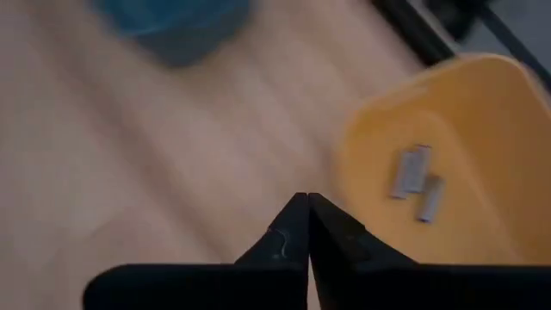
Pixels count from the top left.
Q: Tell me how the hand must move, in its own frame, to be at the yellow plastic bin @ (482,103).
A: 14.2 cm to the right, then 2.0 cm up, then 11.2 cm forward.
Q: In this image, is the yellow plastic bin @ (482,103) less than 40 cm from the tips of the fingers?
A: Yes.
